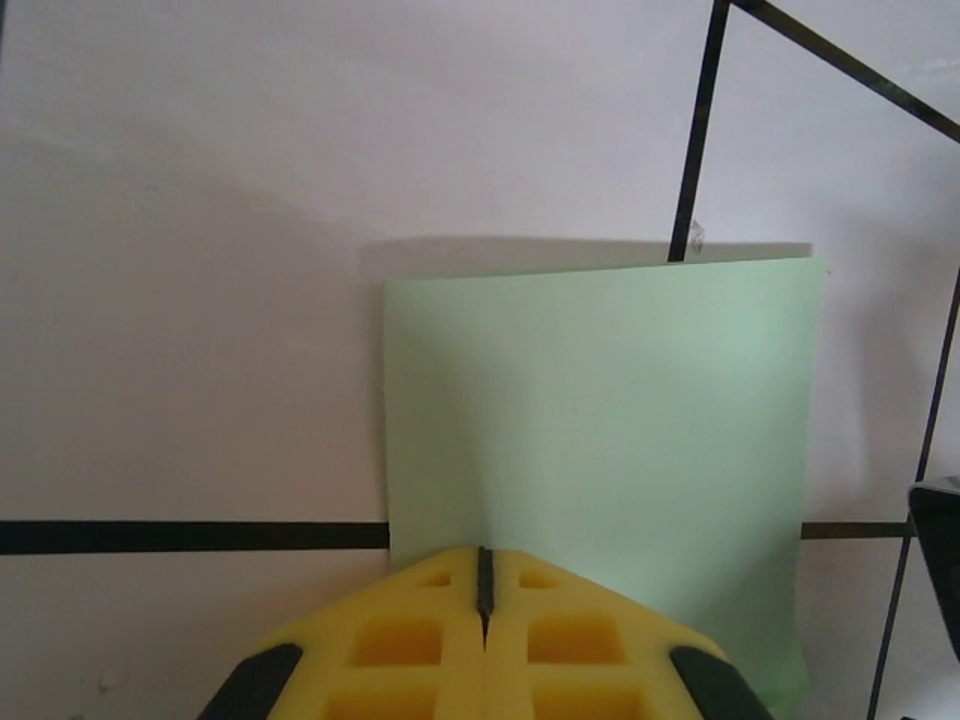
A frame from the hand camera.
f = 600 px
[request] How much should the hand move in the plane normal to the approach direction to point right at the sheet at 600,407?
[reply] Go 20 mm to the right and 20 mm up.
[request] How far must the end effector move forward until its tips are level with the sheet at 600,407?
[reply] The sheet at 600,407 is 19 mm ahead.
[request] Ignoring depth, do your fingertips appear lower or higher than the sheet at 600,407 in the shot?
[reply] The fingertips are lower in the shot.
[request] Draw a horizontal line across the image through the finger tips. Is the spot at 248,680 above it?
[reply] No.
